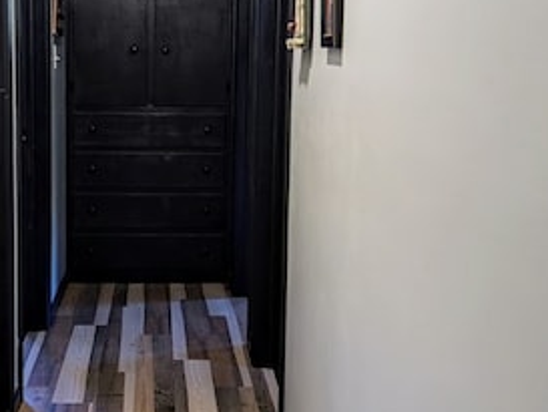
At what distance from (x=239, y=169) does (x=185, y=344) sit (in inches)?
42.3

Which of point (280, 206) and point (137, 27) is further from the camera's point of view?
point (137, 27)

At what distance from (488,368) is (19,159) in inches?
99.5

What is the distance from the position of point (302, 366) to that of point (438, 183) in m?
1.21

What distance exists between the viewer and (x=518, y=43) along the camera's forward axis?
939mm

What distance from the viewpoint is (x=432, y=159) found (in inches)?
48.8

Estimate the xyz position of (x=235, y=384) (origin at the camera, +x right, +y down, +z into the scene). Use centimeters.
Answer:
(-16, 72, 330)

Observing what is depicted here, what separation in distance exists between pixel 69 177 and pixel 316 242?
102 inches

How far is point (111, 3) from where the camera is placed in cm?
426

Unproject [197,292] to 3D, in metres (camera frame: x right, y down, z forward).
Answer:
(-0.43, 0.48, 4.49)

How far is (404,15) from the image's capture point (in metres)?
1.38

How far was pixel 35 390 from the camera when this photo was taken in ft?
10.2

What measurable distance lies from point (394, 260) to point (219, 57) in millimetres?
3128

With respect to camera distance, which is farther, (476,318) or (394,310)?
(394,310)

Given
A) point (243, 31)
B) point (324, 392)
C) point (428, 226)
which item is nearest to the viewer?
point (428, 226)

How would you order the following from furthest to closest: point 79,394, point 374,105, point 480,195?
1. point 79,394
2. point 374,105
3. point 480,195

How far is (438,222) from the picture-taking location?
1214mm

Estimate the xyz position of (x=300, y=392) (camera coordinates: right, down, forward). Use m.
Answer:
(0.07, 0.53, 2.36)

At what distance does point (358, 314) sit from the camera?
66.4 inches

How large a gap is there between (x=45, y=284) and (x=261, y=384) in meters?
1.11

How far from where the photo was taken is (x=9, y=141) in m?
2.66

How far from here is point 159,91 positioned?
4373 mm

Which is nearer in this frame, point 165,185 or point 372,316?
point 372,316
